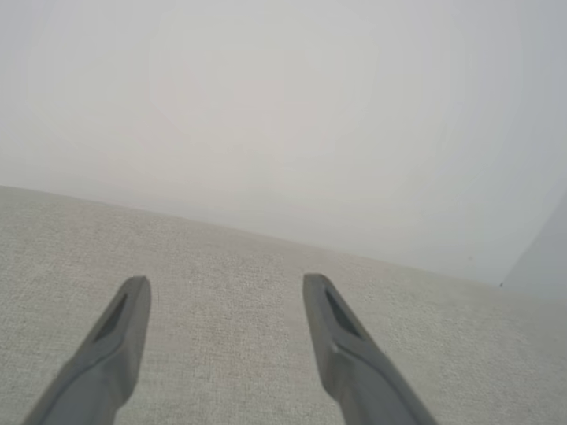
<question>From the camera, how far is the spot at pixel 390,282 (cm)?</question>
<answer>38.7 cm</answer>
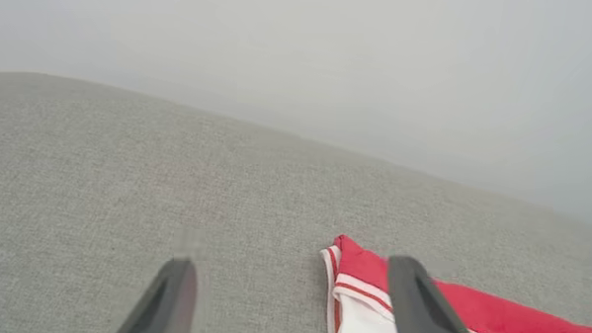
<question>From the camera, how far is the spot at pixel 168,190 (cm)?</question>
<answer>34.1 cm</answer>
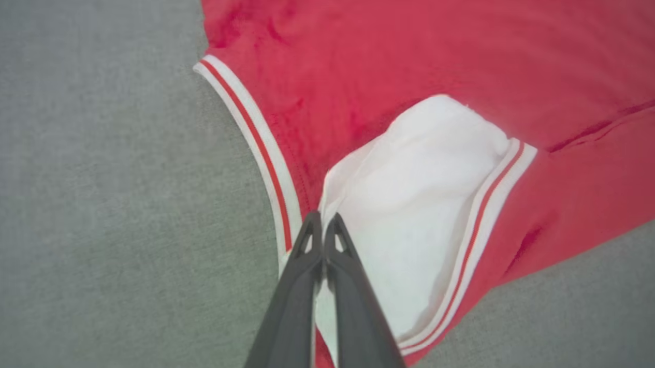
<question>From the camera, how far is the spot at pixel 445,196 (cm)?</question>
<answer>14.0 cm</answer>
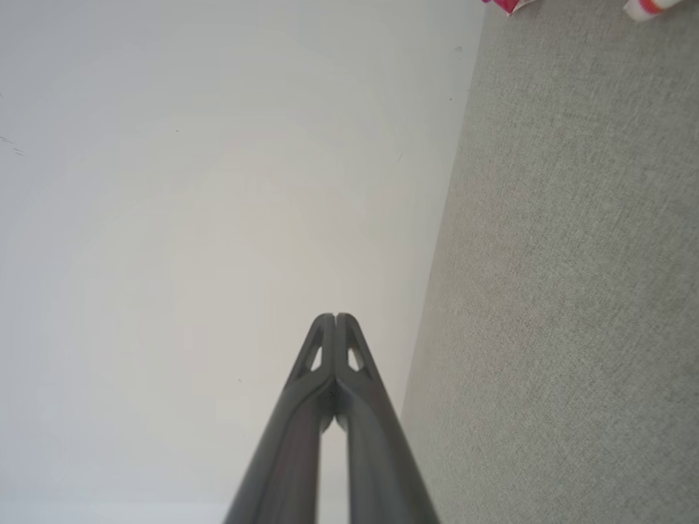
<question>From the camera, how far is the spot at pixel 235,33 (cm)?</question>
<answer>47.8 cm</answer>
